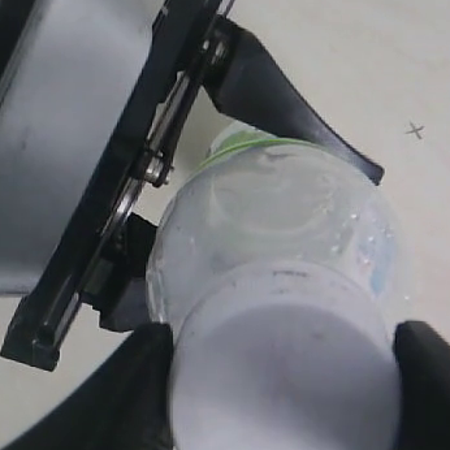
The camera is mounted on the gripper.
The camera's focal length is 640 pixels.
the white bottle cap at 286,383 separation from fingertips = 1.5 cm.
